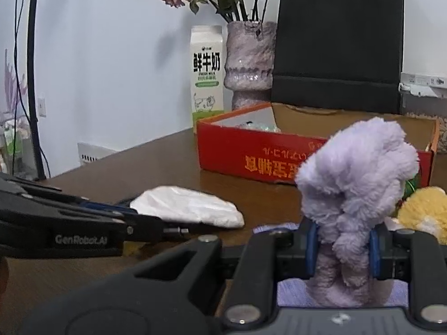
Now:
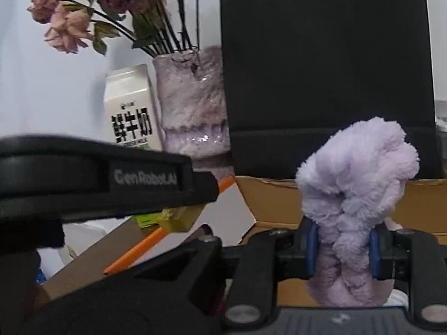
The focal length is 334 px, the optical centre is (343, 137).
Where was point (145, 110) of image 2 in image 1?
[218, 54]
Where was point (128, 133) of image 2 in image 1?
[202, 67]
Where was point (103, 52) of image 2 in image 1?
[195, 11]
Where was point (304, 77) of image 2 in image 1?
[326, 47]
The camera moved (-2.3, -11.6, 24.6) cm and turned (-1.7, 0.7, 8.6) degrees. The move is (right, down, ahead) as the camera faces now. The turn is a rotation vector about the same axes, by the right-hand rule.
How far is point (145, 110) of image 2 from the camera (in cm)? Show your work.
In image 1: (218, 54)
Lens distortion: too large to triangulate
Depth: about 40.6 cm
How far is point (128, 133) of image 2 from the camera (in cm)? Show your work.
In image 1: (202, 67)
Lens distortion: too large to triangulate
Depth: about 39.9 cm
